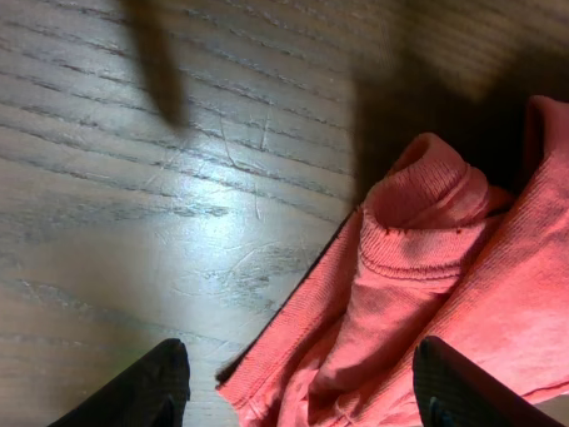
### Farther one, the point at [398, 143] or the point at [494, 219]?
That would be the point at [398, 143].

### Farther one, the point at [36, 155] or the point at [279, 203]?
That would be the point at [279, 203].

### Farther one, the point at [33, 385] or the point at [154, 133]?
That would be the point at [33, 385].

